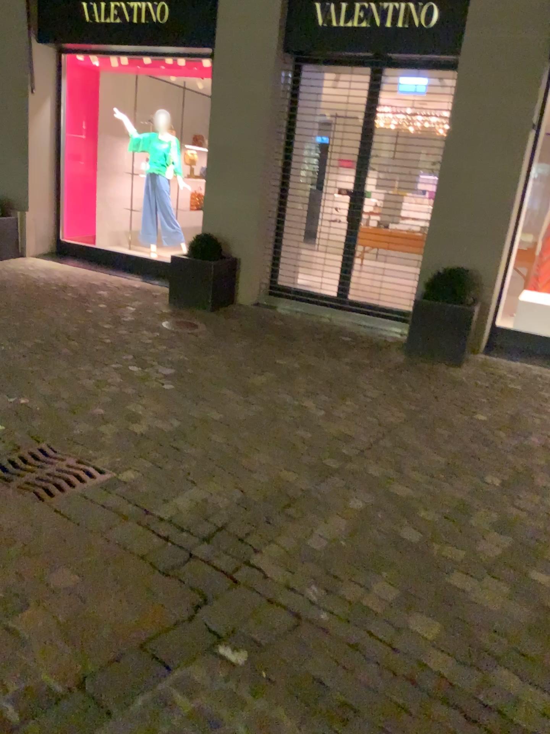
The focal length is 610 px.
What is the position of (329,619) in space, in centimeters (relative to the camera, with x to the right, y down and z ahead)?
(19, 87, 203)

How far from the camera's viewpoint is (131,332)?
491 centimetres

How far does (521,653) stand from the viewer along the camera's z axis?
197 centimetres

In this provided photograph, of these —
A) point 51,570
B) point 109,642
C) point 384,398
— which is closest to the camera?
point 109,642

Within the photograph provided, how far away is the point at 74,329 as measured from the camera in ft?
15.9

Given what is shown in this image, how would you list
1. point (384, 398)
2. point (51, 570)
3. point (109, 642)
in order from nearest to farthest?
point (109, 642) < point (51, 570) < point (384, 398)

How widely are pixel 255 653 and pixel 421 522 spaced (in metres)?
1.12

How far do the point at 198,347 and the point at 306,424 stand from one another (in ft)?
4.76

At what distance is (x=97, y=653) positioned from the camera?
1.75m

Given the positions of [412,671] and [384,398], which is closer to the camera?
[412,671]

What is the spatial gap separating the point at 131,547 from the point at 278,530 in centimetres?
60

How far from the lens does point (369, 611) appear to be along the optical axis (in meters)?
2.10

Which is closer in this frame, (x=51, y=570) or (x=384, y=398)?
(x=51, y=570)

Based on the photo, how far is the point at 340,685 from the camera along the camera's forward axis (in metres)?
1.75

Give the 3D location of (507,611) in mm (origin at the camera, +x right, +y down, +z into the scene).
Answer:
(832, 897, 2162)

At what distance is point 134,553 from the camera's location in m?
2.25

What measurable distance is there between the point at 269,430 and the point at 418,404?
47.5 inches

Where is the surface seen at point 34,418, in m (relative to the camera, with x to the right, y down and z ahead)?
(-1.31, 0.32, 3.30)

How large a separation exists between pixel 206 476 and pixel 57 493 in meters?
0.67

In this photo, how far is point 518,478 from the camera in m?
3.17

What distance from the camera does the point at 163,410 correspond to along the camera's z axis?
11.7ft

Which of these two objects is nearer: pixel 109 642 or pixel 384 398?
pixel 109 642

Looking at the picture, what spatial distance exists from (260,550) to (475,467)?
4.80ft
